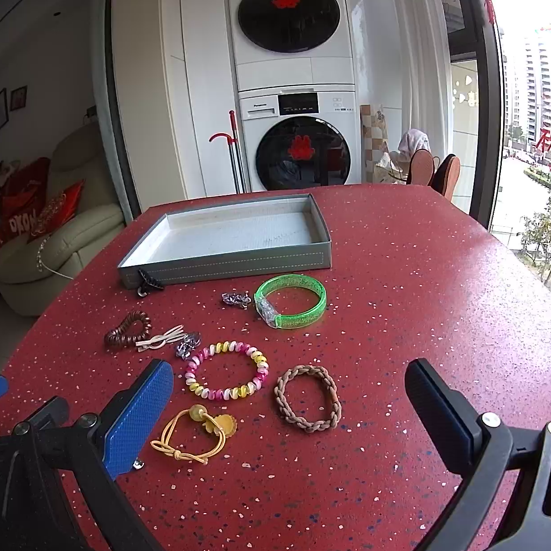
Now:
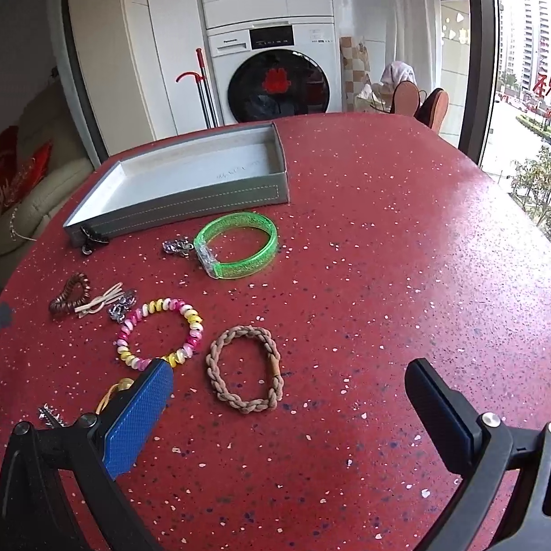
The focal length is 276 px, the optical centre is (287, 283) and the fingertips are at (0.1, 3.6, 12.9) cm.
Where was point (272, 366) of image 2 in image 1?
[332, 395]
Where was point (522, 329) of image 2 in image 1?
[526, 363]
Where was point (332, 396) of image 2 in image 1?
[379, 418]
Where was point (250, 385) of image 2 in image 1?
[312, 411]
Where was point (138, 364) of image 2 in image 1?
[208, 394]
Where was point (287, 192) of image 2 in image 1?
[330, 259]
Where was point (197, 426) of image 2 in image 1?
[266, 445]
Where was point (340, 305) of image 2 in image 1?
[380, 351]
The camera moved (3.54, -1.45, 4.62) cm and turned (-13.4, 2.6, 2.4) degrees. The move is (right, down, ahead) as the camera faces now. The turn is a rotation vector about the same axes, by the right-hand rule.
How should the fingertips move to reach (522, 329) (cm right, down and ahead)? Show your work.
Same point in image 1: (526, 363)
Lens distortion: too large to triangulate
Depth by eye ≈ 15.7 cm
Right of the camera ≈ 18.7 cm
Down from the camera ≈ 3.7 cm
From the fingertips = (right, down, depth) − fingertips = (18.7, 3.7, 15.7) − (0.1, 3.6, 12.9) = (18.6, 0.1, 2.8) cm
Is that point where the fingertips would close? no
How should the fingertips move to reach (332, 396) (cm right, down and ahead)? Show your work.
Same point in image 1: (379, 418)
Lens distortion: too large to triangulate
Depth by eye ≈ 15.1 cm
Right of the camera ≈ 2.6 cm
Down from the camera ≈ 6.7 cm
From the fingertips = (right, down, depth) − fingertips = (2.6, 6.7, 15.1) − (0.1, 3.6, 12.9) = (2.5, 3.1, 2.2) cm
Is that point where the fingertips would close? no
